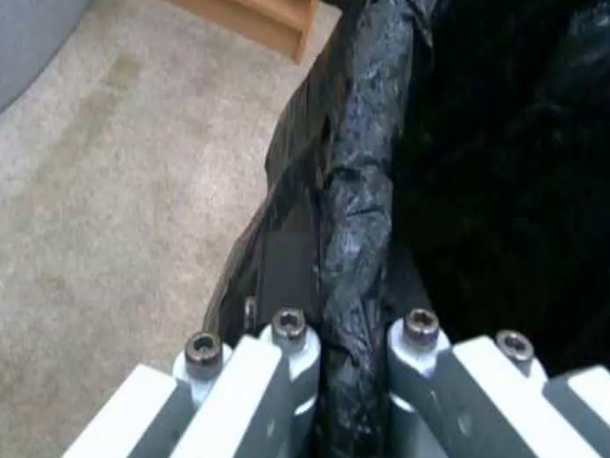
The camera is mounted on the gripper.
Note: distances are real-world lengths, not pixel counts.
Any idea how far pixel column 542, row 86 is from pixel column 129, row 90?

Around 64.3 cm

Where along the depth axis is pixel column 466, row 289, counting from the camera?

Around 24.2 cm

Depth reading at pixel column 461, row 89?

Around 18.3 cm

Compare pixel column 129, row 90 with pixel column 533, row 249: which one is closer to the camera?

Pixel column 533, row 249

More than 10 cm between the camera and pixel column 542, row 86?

Yep

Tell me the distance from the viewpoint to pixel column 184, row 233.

Around 56.5 cm

